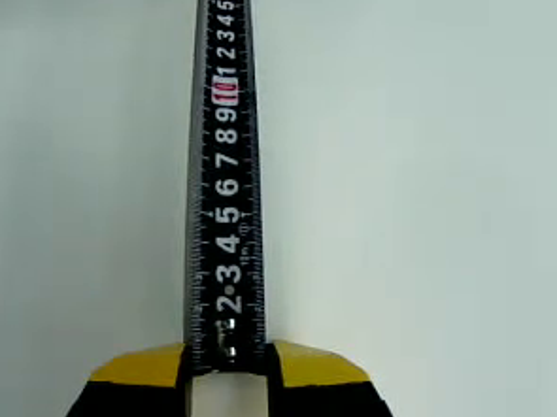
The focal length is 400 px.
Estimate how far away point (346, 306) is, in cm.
13.1
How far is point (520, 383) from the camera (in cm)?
10.9
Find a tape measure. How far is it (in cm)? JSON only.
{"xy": [227, 321], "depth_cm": 11.0}
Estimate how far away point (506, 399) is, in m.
0.107
